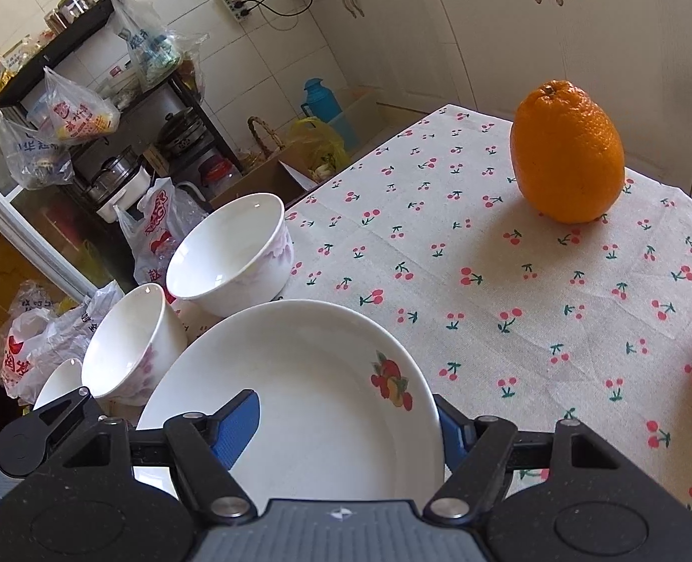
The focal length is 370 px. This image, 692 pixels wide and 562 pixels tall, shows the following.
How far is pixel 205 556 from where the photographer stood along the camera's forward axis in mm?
40

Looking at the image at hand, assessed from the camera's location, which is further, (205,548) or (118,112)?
(118,112)

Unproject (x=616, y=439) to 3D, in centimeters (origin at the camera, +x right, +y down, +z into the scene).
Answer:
(13.1, 7.2, 13.2)

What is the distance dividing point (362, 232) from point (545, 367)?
17.9 cm

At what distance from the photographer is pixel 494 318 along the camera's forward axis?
0.670ft

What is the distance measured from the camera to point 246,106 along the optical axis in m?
1.552

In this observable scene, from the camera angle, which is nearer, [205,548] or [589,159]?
[205,548]

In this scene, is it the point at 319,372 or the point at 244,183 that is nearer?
the point at 319,372

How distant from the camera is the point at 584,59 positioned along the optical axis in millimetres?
625

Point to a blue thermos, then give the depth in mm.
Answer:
(321, 103), 1496 mm

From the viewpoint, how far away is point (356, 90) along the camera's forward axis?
1.640 m

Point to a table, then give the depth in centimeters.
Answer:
(479, 281), 22.6 centimeters

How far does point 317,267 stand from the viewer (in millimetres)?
296

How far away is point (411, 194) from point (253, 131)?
1.506 m

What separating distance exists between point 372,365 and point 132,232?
1248mm

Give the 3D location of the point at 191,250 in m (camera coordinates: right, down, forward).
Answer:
(-0.135, -0.029, 0.307)

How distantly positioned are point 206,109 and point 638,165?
163.4 centimetres

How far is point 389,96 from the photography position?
152.4 centimetres

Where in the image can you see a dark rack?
[55, 52]

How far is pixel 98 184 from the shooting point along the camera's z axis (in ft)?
3.590
